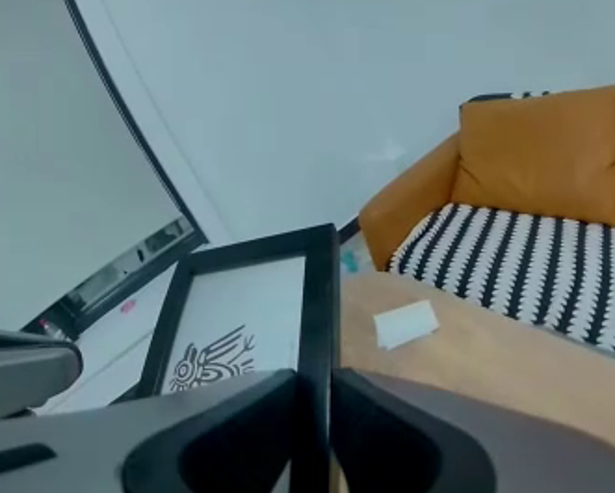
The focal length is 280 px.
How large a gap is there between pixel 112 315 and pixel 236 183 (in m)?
0.986

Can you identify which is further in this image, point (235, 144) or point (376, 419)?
point (235, 144)

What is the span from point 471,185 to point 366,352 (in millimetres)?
654

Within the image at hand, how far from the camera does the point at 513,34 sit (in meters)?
0.641

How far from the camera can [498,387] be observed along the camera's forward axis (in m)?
0.353

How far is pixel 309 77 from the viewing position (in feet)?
4.186

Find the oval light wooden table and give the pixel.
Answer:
[586, 391]

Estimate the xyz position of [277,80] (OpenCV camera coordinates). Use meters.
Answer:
(-0.145, -0.790, 1.214)

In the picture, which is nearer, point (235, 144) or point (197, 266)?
point (197, 266)

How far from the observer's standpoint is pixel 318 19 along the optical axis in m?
1.193

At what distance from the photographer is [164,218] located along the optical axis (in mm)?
1266

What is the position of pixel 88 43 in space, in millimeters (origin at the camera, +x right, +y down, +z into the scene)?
(-975, -883, 879)

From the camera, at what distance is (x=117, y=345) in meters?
1.162

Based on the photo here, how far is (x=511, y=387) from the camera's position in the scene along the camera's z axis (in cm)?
34.2

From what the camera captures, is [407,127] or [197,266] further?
[407,127]

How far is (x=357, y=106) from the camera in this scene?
1414 millimetres

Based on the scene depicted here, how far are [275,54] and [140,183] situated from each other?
2.890 ft

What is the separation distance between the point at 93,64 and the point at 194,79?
48.7cm
